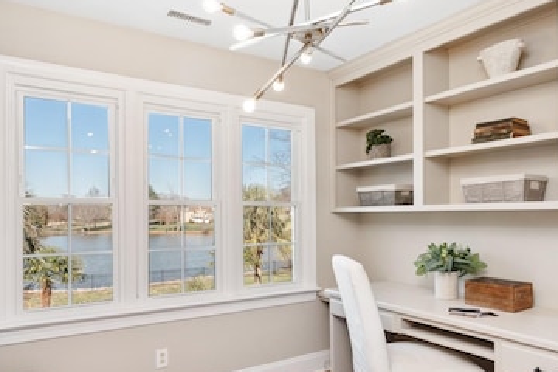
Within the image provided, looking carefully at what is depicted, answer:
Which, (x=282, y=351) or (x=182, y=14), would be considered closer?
(x=182, y=14)

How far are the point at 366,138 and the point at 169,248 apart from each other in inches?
71.1

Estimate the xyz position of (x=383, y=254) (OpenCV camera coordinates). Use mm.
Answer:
(880, 580, 3638)

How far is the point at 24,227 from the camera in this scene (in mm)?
2683

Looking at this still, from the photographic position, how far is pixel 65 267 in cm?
278

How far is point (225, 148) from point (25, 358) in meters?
1.79

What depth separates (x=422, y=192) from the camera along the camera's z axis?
2938 mm

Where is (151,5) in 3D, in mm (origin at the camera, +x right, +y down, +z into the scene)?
(-714, -1017, 2725)

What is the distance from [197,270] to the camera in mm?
3188

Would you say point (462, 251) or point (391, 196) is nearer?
point (462, 251)

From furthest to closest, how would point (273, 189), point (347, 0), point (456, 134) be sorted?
point (273, 189), point (456, 134), point (347, 0)

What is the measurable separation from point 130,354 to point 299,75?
241 cm

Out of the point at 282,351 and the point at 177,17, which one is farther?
the point at 282,351

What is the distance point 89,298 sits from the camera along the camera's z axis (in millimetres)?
2833

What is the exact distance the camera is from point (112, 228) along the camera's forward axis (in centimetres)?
290

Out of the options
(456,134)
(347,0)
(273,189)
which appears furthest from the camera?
(273,189)

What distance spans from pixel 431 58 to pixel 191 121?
1.71 meters

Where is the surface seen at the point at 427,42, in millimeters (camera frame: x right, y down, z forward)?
(989, -941, 2982)

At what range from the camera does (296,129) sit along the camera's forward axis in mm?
3702

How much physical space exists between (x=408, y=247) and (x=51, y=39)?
274 centimetres

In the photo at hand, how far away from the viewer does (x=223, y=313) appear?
3201 millimetres

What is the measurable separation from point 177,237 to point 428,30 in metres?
2.17

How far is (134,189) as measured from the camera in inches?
116
